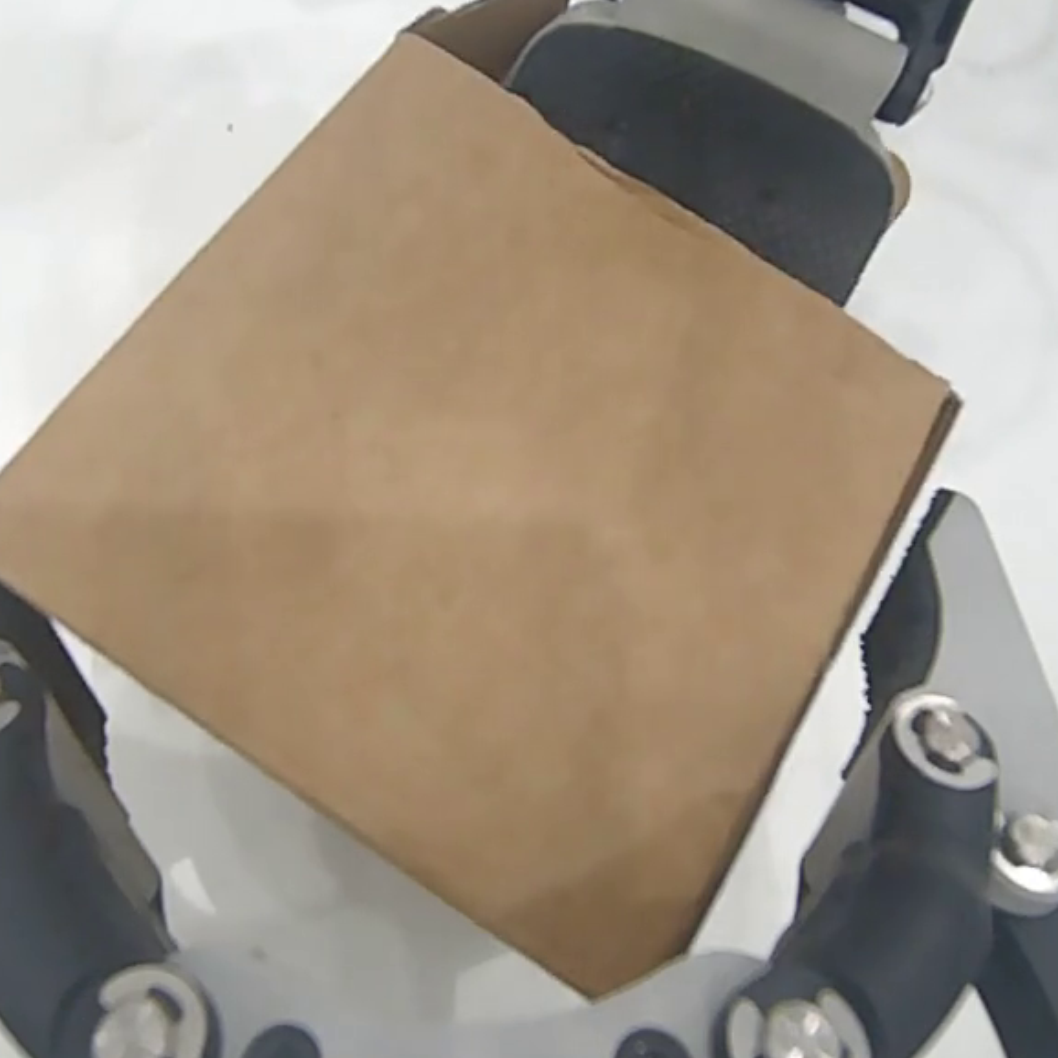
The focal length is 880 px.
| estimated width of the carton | 8 cm |
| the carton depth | 9 cm |
